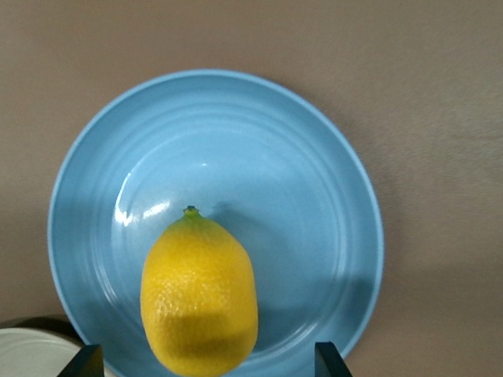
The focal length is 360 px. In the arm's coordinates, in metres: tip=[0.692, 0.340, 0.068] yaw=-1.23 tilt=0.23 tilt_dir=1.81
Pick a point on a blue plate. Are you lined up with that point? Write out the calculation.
Blue plate: pixel (306, 178)
Going straight down, the gripper lands at: (211, 345)
Error right in the picture ≈ 0.041 m
Error up in the picture ≈ 0.077 m
Picture right, in the arm's axes = (cos(yaw), sin(yaw)) = (cos(-1.23), sin(-1.23)) = (0.334, -0.942)
Picture up, in the arm's axes = (-sin(yaw), cos(yaw)) = (0.942, 0.334)
Move = error right · picture right + error up · picture up = 0.041 · (0.334, -0.942) + 0.077 · (0.942, 0.334) = (0.086, -0.013) m
Target = tip + move = (0.692, 0.340) + (0.086, -0.013) = (0.778, 0.327) m
Distance to move = √(0.086² + (-0.013)²) = 0.087 m
Lined up (within 0.02 m)? 0.087 ≥ 0.02, so no
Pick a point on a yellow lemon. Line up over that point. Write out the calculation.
Yellow lemon: pixel (199, 294)
Going straight down, the gripper lands at: (211, 345)
Error right in the picture ≈ -0.006 m
Error up in the picture ≈ 0.023 m
Picture right, in the arm's axes = (cos(yaw), sin(yaw)) = (cos(-1.23), sin(-1.23)) = (0.334, -0.942)
Picture up, in the arm's axes = (-sin(yaw), cos(yaw)) = (0.942, 0.334)
Move = error right · picture right + error up · picture up = -0.006 · (0.334, -0.942) + 0.023 · (0.942, 0.334) = (0.020, 0.013) m
Target = tip + move = (0.692, 0.340) + (0.020, 0.013) = (0.712, 0.353) m
Distance to move = √(0.020² + 0.013²) = 0.024 m
Lined up before moving (within 0.02 m)? 0.024 ≥ 0.02, so no
